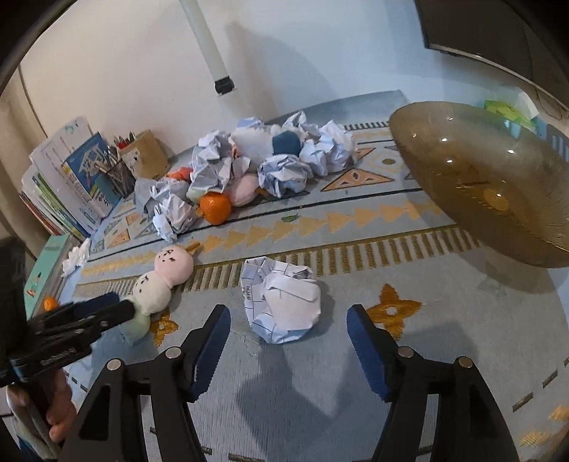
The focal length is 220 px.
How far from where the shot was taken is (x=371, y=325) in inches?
3.48

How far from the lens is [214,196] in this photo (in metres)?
0.22

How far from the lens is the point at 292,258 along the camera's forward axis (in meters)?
0.19

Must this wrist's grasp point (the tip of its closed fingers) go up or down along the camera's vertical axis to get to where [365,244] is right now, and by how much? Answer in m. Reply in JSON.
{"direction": "up", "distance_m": 0.042}

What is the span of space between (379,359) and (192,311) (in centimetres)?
16.4

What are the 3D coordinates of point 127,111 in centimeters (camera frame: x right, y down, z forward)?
(-39.5, -34.5, 35.1)

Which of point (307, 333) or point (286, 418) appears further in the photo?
point (307, 333)

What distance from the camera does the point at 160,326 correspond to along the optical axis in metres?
0.18

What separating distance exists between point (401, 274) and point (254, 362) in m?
0.13

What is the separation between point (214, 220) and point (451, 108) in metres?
0.34

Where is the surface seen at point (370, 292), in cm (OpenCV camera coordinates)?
(6.1, 3.1, 15.0)

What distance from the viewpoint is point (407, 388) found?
0.05 meters

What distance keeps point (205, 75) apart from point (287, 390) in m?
0.52

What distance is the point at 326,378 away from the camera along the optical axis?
4.76 inches

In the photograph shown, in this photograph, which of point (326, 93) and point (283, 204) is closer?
point (283, 204)

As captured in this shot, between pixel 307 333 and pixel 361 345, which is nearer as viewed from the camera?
pixel 361 345

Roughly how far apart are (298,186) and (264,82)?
29.7 cm

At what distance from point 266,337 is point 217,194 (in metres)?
0.16

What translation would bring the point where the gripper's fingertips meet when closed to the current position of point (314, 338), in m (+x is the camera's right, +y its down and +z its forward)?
(0.018, 0.024, 0.011)

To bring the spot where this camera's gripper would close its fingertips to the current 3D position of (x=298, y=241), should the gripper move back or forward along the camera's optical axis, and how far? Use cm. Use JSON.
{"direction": "forward", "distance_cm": 7.0}

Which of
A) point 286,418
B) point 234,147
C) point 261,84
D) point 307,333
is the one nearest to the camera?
point 286,418

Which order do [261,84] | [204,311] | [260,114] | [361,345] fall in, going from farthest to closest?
[260,114], [261,84], [204,311], [361,345]

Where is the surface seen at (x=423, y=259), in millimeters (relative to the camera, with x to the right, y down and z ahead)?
(109, 7, 153)

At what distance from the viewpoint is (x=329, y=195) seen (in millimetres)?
229

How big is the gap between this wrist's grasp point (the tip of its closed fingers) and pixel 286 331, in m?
0.01

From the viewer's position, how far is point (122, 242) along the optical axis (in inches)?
12.10

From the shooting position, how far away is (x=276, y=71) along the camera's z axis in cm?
32.6
